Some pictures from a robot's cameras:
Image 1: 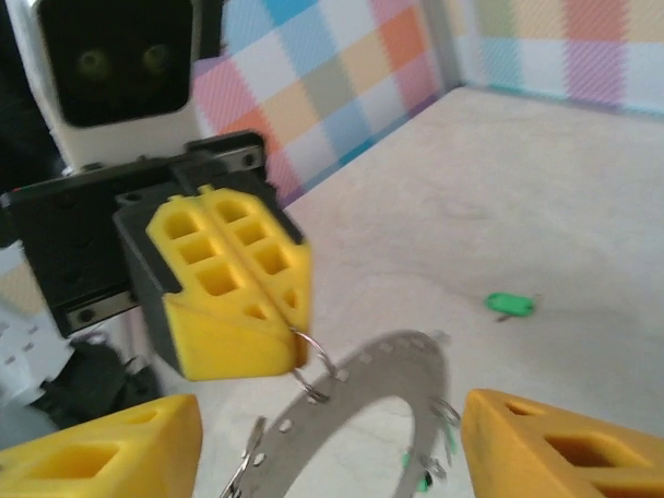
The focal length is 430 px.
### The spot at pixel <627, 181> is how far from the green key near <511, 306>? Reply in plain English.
About 21.7cm.

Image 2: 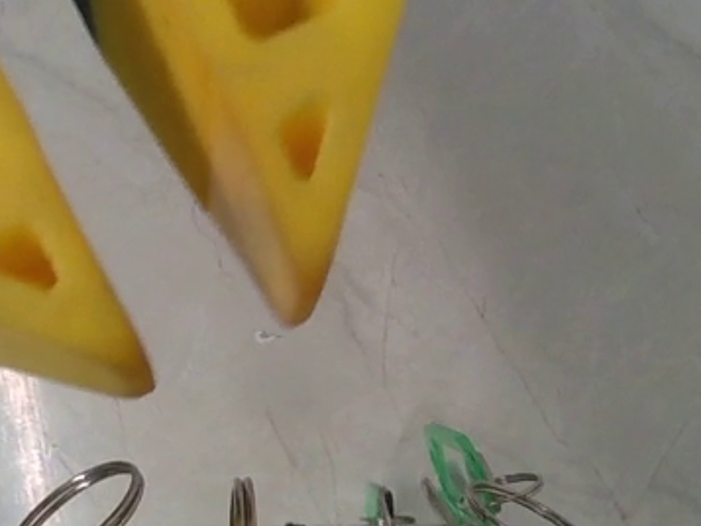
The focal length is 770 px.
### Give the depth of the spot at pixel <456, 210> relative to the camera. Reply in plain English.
Roughly 34.9cm.

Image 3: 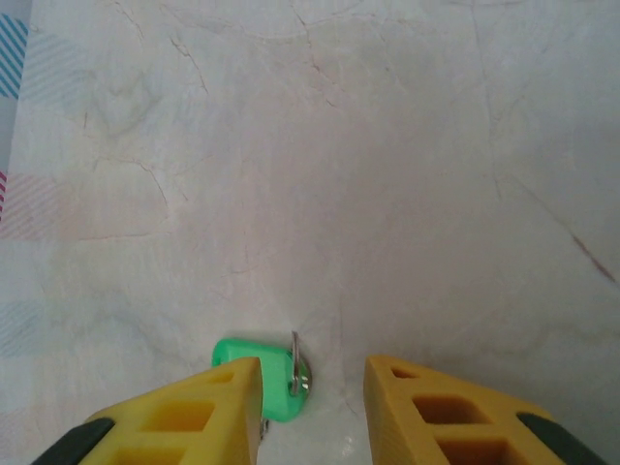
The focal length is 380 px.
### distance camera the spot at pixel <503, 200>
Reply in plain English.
Looks like 8.2cm.

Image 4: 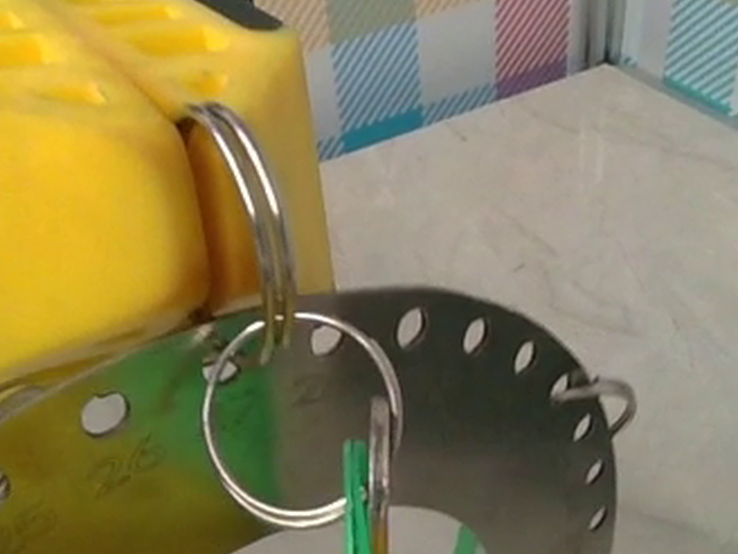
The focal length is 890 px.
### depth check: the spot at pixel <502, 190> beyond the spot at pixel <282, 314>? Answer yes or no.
yes

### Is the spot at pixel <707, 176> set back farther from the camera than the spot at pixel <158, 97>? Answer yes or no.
yes

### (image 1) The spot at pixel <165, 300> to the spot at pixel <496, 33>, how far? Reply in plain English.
They're about 79.0cm apart.

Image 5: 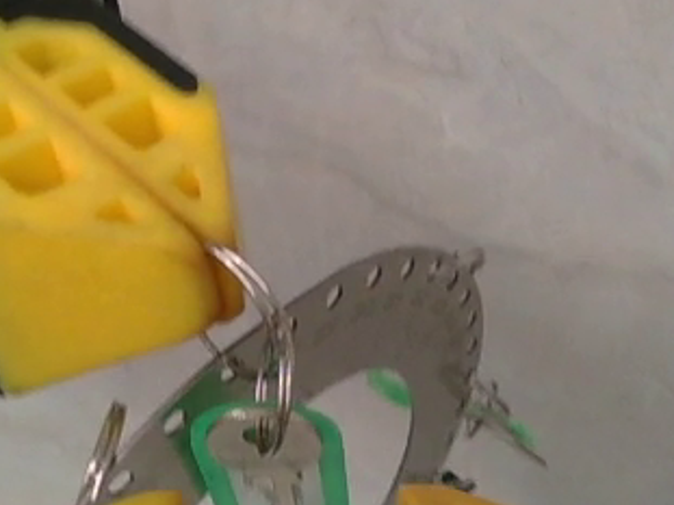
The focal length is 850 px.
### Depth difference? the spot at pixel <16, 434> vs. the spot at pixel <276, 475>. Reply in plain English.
by 29.8cm

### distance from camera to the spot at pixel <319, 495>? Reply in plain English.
Depth: 13.7cm.

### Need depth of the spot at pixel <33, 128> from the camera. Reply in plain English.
Roughly 12.6cm.

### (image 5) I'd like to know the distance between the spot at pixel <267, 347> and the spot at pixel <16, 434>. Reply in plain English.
Close to 35.0cm.

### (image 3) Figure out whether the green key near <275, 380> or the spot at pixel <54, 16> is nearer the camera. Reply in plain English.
The green key near <275, 380>, by the look of it.

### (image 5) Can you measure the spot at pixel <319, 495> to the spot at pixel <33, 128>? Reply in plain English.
Best guess: 7.3cm.

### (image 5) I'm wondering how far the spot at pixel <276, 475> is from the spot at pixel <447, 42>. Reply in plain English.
About 50.5cm apart.

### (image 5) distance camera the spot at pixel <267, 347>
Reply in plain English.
Around 12.9cm.

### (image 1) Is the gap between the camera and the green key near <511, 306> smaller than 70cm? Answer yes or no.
yes

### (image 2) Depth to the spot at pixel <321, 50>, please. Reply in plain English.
Maybe 7.1cm.

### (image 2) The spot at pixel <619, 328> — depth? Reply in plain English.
I'd say 33.6cm.

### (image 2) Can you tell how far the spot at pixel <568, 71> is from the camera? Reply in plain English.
About 37.0cm from the camera.

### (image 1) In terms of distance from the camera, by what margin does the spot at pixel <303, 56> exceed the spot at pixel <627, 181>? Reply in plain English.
Approximately 23.8cm.

